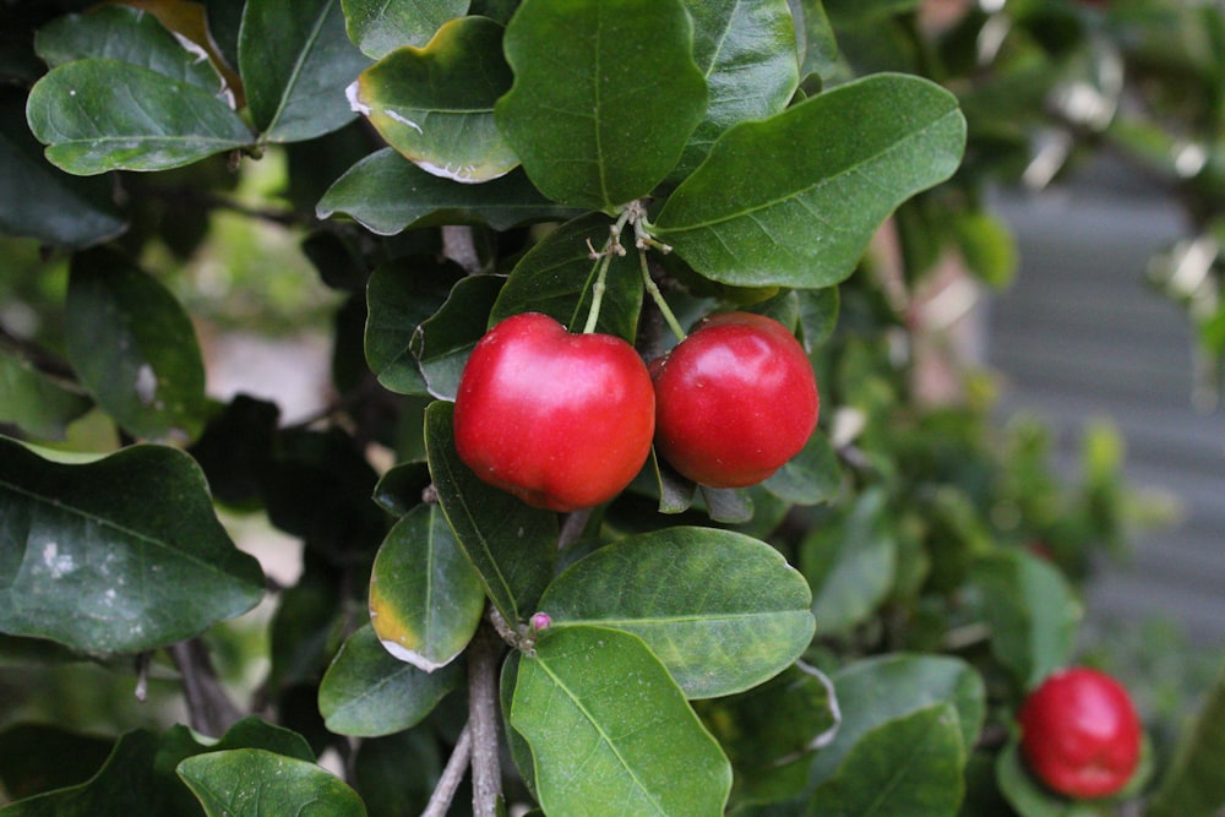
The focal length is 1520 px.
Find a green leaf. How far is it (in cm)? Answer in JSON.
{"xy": [812, 186], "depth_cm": 17.1}
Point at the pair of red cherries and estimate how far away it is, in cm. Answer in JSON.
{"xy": [631, 406], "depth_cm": 17.1}
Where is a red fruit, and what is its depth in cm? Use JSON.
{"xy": [553, 413], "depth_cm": 16.9}
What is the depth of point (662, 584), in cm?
18.5
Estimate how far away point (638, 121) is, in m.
0.170
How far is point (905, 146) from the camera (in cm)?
16.7
